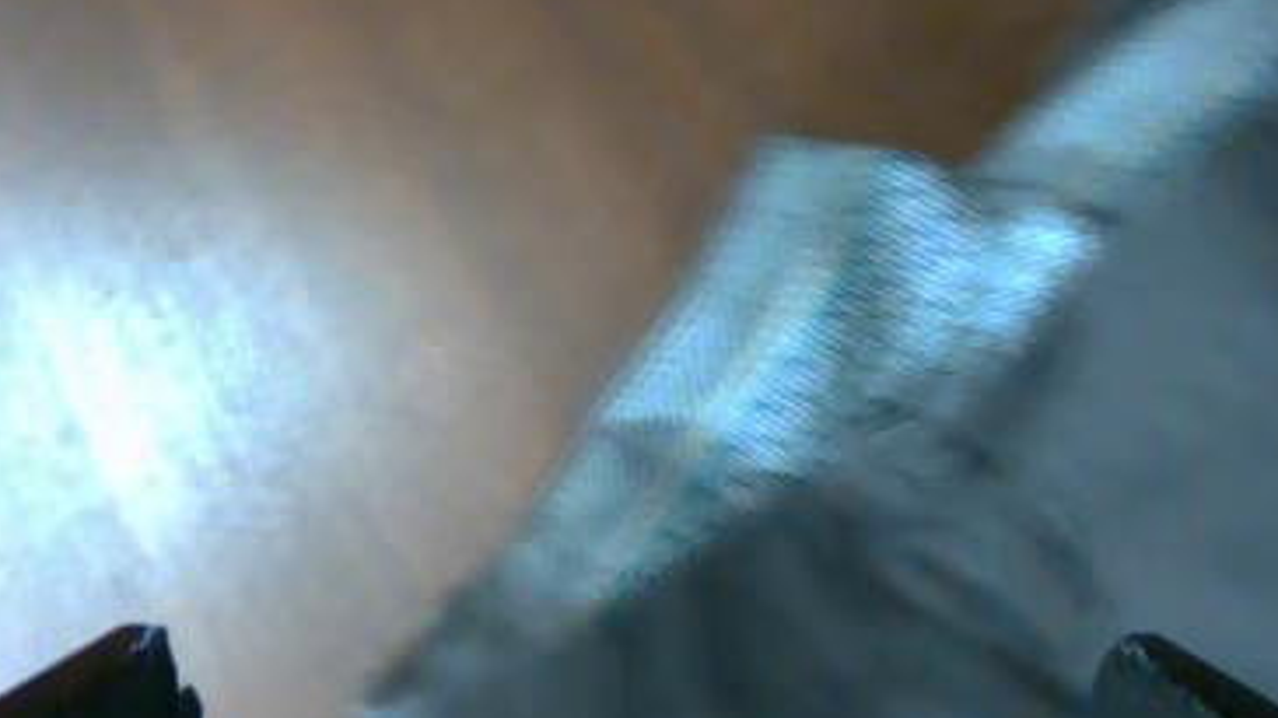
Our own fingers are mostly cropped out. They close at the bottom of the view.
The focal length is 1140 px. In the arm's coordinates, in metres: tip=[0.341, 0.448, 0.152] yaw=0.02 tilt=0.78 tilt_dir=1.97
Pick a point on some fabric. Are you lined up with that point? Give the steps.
Fabric: at (1262, 376)
Spot straight below the gripper: (846, 647)
Offset right in the image ~ 0.066 m
Offset up in the image ~ 0.041 m
Image right, in the arm's axes = (cos(yaw), sin(yaw)) = (cos(0.02), sin(0.02)) = (1.000, 0.020)
Image up, in the arm's axes = (-sin(yaw), cos(yaw)) = (-0.020, 1.000)
Move = offset right * image right + offset up * image up = 0.066 * (1.000, 0.020) + 0.041 * (-0.020, 1.000) = (0.065, 0.042) m
New position = tip + move = (0.341, 0.448) + (0.065, 0.042) = (0.406, 0.490) m
Length of the move = sqrt(0.065**2 + 0.042**2) = 0.077 m
Lined up (within 0.02 m)? 0.077 >= 0.02, so no
